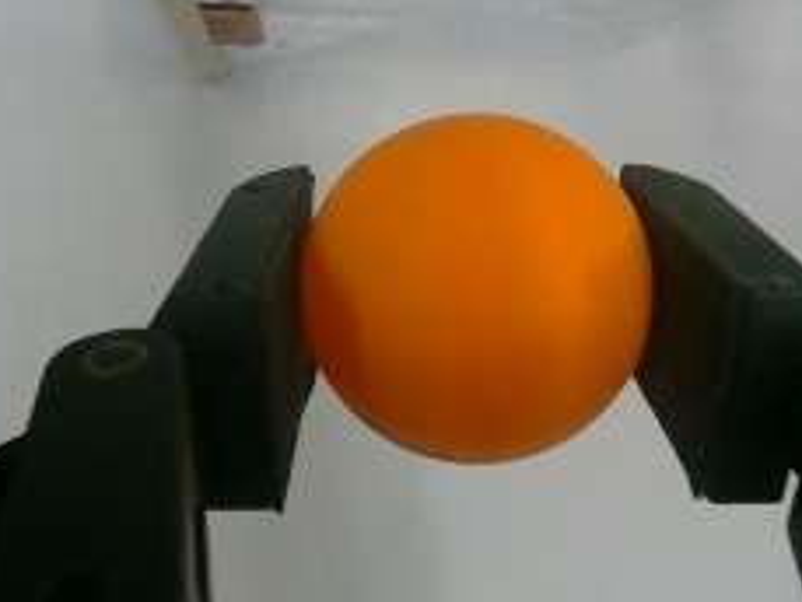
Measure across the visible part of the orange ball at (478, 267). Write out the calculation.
Physical size ≈ 4.3 cm
Edge pixels: (478, 113), (478, 463)
Size in the image = 463 − 113 = 350 px
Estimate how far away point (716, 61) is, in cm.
28.8
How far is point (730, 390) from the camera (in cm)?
7.8
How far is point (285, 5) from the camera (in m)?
0.291
